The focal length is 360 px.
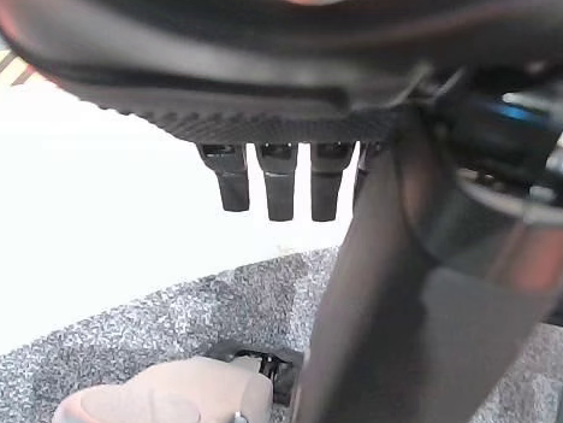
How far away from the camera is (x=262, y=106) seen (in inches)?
2.50

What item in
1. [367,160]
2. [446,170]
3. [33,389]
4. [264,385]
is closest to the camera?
[446,170]

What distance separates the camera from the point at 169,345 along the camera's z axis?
0.47 metres

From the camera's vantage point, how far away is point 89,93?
66mm

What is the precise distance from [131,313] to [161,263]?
0.07m

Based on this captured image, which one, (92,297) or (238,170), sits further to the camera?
(92,297)

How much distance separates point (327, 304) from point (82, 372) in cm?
48.8

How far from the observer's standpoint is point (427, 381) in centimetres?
5.9

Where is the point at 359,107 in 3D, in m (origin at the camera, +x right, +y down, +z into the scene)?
(0.013, -0.017, 0.061)

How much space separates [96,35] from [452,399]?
80 mm

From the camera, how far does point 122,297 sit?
19.34 inches

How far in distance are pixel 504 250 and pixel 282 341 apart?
47.1cm

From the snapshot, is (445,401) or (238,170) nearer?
(445,401)

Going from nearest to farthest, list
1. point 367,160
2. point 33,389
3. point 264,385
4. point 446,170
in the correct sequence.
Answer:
point 446,170 → point 367,160 → point 264,385 → point 33,389

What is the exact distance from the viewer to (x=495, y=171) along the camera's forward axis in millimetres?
53

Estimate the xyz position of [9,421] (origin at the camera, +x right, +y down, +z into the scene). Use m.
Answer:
(-0.315, 0.243, 0.428)

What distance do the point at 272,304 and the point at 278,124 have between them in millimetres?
452

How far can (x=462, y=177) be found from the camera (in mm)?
50

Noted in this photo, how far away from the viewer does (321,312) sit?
0.08 meters

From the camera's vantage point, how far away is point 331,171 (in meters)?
0.15

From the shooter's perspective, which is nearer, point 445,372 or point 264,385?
point 445,372

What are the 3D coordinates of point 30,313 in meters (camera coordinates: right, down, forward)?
(-0.315, 0.130, 0.475)

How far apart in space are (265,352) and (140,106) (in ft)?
1.38
